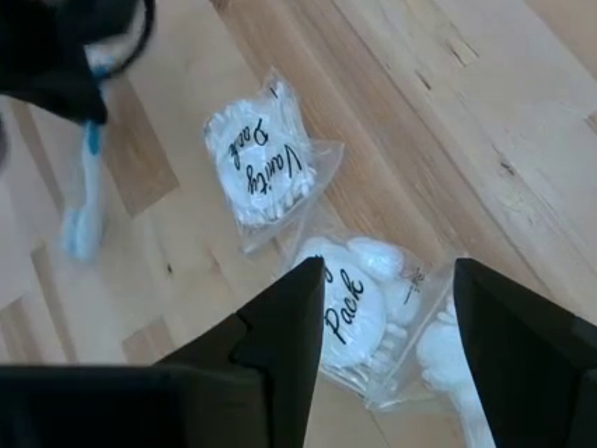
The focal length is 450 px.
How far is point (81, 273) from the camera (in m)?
0.330
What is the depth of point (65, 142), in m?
0.359
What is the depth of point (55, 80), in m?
0.274
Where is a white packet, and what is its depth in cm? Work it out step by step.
Location: (276, 167)
Edges: (220, 111), (304, 211)
Size in the image = sqrt((304 - 220)**2 + (211 - 111)**2) = 131 px
Real size ~ 8.3 cm
Distance from the camera = focal length * real size / size in the image = 450 * 8.3 / 131 = 28.5 cm
